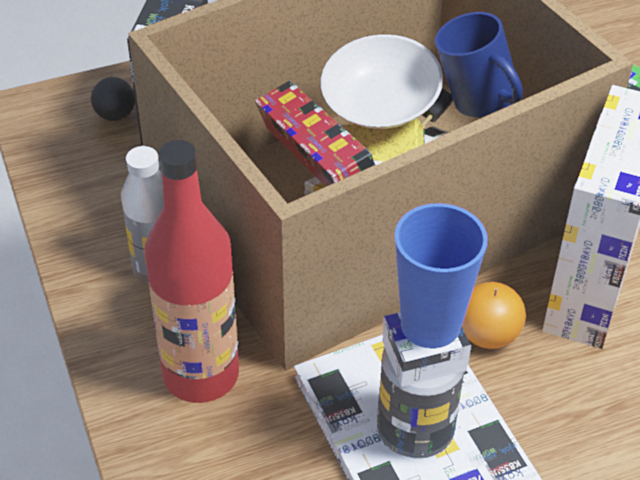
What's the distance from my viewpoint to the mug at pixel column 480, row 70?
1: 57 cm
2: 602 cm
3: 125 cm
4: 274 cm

3

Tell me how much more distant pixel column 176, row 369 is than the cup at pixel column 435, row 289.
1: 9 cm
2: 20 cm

2

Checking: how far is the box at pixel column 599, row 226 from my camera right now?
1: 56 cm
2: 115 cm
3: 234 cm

2

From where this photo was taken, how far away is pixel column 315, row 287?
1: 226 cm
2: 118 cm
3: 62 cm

2

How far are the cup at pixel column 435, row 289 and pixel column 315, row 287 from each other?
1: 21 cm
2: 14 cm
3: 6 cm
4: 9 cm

1

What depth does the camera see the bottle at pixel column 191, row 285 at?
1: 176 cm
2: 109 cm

2

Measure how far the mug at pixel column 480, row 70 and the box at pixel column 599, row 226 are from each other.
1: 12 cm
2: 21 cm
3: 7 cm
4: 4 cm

2

